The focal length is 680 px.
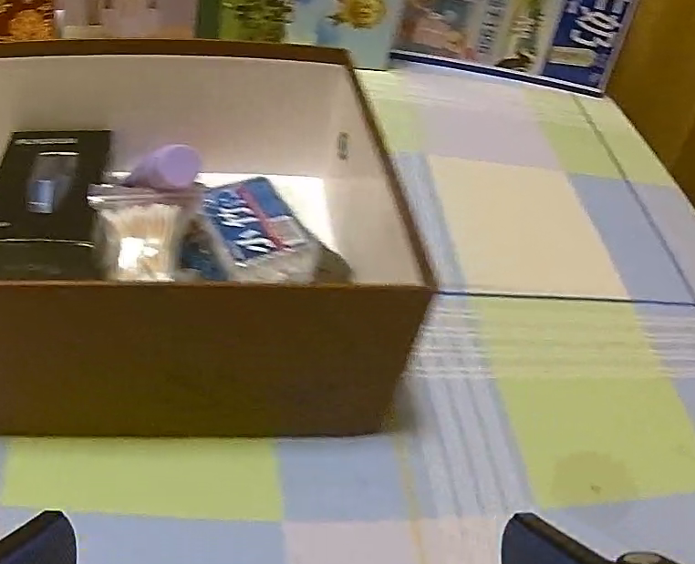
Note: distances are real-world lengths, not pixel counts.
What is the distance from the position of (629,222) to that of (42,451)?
525 millimetres

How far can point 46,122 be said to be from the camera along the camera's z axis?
1.499ft

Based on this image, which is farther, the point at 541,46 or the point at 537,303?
the point at 541,46

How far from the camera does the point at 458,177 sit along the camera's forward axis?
587 mm

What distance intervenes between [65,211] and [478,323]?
28.2 cm

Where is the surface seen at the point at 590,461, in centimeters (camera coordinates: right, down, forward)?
(15.2, 10.8, 39.2)

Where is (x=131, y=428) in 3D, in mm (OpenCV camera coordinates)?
(-112, 75, 334)

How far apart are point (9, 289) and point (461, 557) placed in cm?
25.4

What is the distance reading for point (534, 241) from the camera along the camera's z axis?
542 mm

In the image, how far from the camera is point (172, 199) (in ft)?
1.362

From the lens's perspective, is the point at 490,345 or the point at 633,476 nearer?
the point at 633,476

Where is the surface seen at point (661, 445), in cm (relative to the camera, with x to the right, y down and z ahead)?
(21.2, 10.4, 41.1)

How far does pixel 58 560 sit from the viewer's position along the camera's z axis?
0.372 ft

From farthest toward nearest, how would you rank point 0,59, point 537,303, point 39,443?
point 537,303 > point 0,59 > point 39,443

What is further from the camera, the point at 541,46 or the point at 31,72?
the point at 541,46

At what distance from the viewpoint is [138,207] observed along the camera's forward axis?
0.401 m

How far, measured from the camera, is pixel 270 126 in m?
0.498

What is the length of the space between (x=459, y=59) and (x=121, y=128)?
0.424 metres

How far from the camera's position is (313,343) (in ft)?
1.017

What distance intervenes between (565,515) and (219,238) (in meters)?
0.260

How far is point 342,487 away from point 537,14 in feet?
1.946

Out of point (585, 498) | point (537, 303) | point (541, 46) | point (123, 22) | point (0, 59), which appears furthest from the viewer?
point (541, 46)

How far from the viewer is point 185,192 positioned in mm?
420
